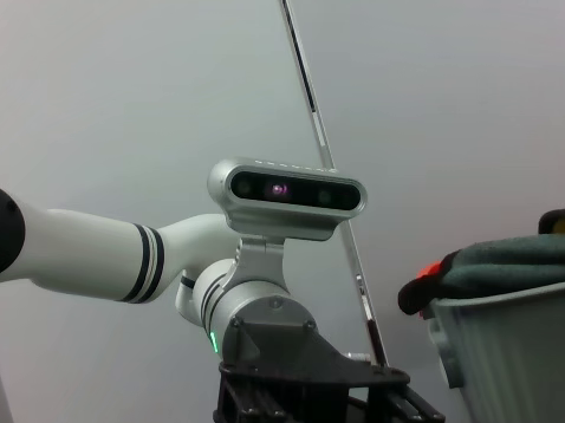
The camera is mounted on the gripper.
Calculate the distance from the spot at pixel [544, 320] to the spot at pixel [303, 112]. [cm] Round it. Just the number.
38

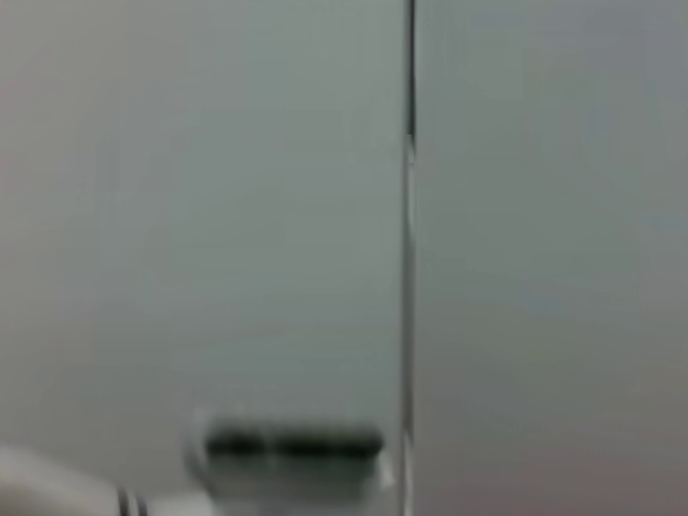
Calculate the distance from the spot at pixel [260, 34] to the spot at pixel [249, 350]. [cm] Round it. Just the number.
23

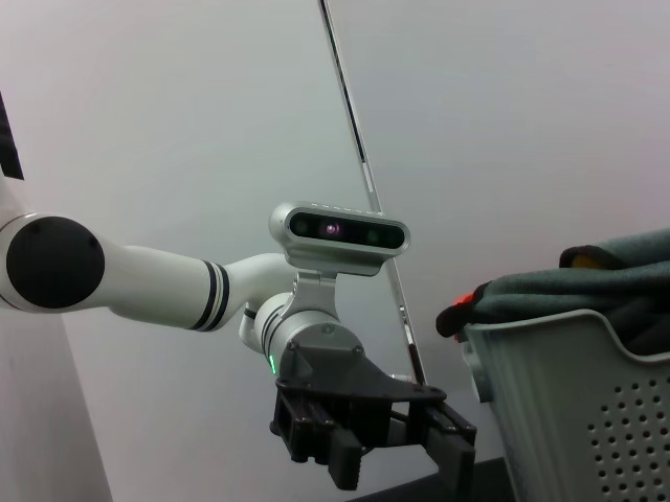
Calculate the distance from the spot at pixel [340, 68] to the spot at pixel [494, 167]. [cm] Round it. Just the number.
20

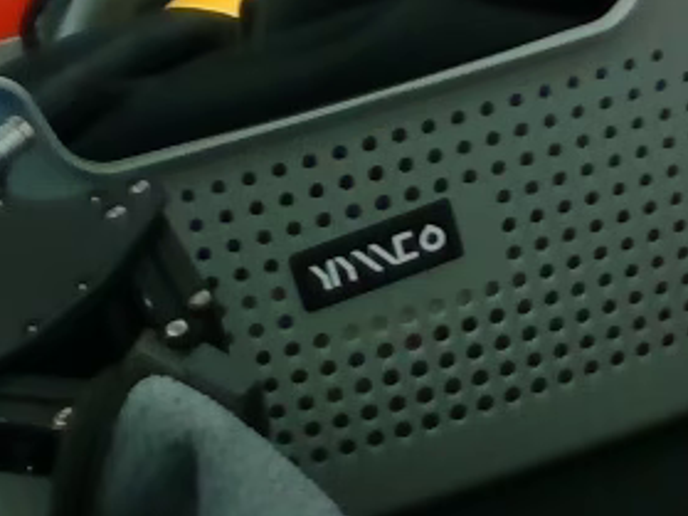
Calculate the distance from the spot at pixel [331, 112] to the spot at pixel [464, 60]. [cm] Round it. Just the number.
5

